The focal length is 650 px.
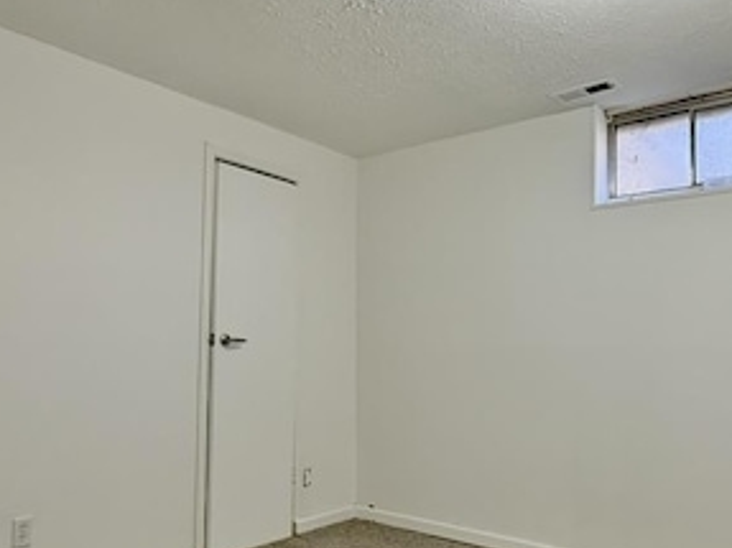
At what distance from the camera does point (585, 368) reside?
3.37 meters

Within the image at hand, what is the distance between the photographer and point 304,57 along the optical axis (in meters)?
2.92

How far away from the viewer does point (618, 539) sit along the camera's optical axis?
3164mm

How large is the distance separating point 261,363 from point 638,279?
201 centimetres

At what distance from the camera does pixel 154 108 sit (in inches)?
126

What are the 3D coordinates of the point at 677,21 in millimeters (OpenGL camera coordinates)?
(1182, 945, -2644)

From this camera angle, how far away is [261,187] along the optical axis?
372 cm

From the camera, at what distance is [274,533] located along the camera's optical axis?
3.56m

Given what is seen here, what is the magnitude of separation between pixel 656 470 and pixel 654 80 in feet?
6.02

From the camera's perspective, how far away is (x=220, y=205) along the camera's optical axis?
3462 mm

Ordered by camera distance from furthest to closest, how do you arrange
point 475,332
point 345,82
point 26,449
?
point 475,332
point 345,82
point 26,449

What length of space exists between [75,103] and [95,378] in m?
1.21

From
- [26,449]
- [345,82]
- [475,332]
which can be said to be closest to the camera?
[26,449]

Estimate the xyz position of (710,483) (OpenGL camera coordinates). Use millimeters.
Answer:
(1557, -967, -2942)

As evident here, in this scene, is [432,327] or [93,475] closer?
[93,475]

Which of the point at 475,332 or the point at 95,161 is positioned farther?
the point at 475,332

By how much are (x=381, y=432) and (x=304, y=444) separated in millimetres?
536

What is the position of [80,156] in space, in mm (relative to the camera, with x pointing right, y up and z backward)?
(-1269, 501, -2886)

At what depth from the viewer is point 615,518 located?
3.18m

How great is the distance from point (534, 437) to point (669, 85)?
6.12 feet

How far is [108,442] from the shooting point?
9.33 ft

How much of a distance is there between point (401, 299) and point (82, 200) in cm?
199

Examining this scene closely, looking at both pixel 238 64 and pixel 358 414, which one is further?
pixel 358 414
